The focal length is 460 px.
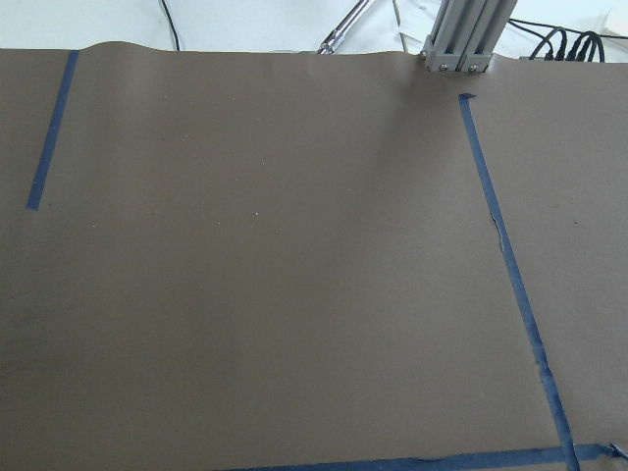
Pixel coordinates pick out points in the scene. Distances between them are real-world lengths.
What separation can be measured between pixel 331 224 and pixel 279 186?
0.058m

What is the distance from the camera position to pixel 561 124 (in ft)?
1.548

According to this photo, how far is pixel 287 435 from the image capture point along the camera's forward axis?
30.6 centimetres

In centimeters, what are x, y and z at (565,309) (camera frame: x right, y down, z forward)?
(20.3, 5.8, 36.9)

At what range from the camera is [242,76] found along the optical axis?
466 mm

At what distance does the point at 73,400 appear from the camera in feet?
1.003

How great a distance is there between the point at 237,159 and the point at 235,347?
173 mm

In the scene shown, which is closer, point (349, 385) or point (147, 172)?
point (349, 385)

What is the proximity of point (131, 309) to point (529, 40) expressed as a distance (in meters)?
0.681

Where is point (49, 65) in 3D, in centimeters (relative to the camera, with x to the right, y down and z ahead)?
(-26.4, -17.2, 45.2)

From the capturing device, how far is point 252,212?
0.389m

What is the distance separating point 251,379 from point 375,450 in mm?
97

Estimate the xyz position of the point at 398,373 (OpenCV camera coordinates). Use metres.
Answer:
(0.061, 0.099, 0.333)

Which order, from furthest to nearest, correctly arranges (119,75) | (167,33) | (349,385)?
(167,33) → (119,75) → (349,385)

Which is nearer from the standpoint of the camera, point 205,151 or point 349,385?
point 349,385

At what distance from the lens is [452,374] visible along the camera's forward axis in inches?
13.20

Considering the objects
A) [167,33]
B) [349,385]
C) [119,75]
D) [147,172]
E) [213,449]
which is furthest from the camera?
[167,33]

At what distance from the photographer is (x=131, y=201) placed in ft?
1.262

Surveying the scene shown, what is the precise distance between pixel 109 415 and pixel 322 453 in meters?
0.144

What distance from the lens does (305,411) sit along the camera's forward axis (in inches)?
12.38

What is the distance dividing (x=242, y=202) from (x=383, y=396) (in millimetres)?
194

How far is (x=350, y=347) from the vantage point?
0.339 m
